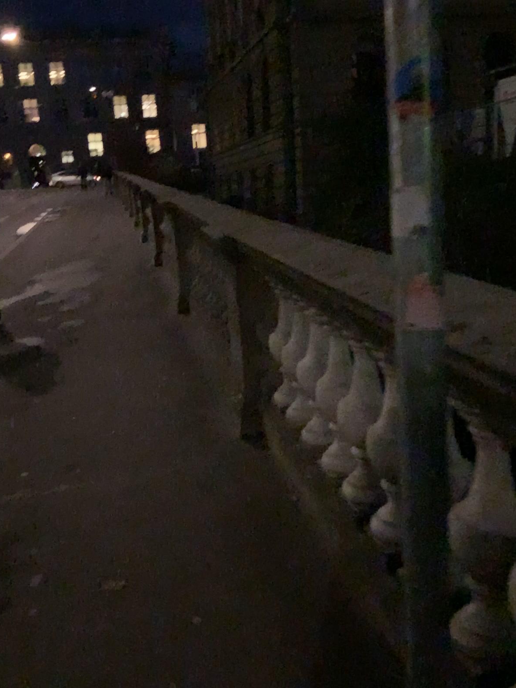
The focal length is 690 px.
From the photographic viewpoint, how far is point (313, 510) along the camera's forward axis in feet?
8.75

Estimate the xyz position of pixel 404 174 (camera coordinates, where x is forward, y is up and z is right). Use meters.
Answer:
(0.97, 0.24, 0.20)

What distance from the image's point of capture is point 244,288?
138 inches

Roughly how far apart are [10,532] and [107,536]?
0.43 meters

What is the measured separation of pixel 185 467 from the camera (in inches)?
130

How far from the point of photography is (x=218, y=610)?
7.35 feet

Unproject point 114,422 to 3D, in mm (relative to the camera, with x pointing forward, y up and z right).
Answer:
(3954, -445, -820)

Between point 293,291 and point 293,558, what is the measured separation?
100cm

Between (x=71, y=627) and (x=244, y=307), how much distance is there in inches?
71.2

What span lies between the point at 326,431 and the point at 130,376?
2404 millimetres

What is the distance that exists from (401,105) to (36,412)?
373 centimetres

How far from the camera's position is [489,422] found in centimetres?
140

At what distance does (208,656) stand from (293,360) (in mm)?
1264

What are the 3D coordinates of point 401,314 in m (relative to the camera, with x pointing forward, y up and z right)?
(1.05, 0.04, 0.22)

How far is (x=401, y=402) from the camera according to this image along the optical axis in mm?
1085

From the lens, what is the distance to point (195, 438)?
363 centimetres

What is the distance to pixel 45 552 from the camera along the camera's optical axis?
105 inches

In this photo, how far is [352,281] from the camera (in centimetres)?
188
